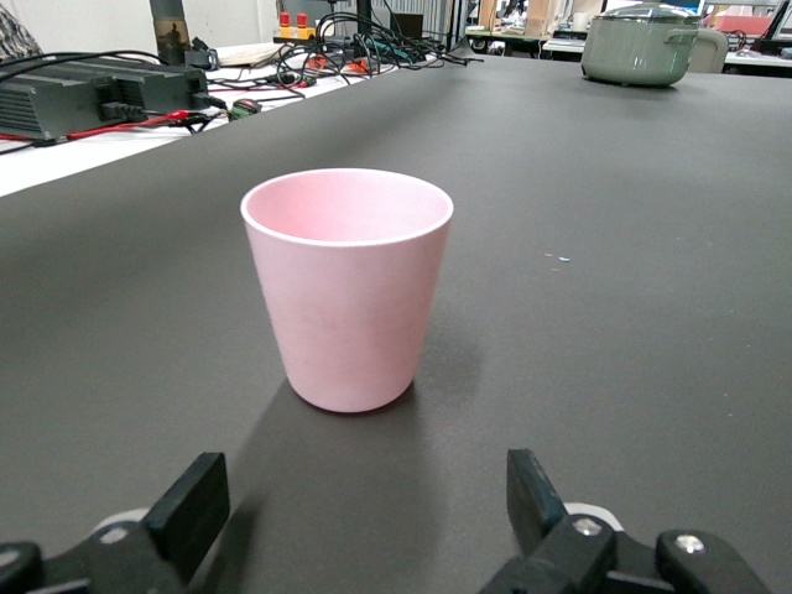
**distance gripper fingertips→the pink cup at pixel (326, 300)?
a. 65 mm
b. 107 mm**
a

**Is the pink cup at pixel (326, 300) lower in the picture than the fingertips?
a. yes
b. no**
b

